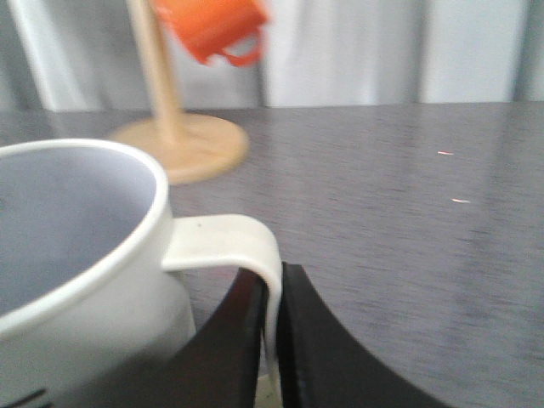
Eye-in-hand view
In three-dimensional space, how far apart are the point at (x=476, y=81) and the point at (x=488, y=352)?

Roughly 35.7 centimetres

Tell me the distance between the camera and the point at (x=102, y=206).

Roughly 12.4 centimetres

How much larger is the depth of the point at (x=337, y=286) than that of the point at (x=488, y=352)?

Roughly 4.3 centimetres

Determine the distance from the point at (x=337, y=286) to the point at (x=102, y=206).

Roughly 16.0 centimetres

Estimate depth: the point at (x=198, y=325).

Roughly 22.7 centimetres

